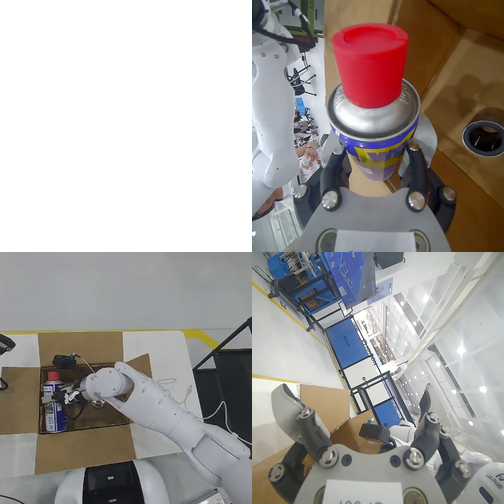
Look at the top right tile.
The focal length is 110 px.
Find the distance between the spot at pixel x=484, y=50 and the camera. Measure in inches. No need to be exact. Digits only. 6
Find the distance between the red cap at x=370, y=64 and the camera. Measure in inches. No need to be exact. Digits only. 2
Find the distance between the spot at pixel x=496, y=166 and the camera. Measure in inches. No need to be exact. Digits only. 7
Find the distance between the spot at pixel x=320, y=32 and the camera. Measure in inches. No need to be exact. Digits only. 50
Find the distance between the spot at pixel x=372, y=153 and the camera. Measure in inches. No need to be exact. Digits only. 3
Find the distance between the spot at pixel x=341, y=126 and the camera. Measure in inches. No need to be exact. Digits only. 3
